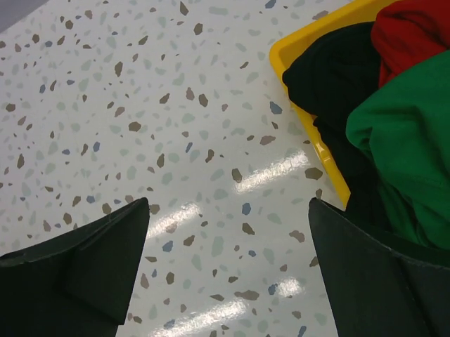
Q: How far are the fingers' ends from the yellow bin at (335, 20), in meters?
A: 0.263 m.
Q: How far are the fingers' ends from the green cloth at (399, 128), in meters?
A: 0.141 m.
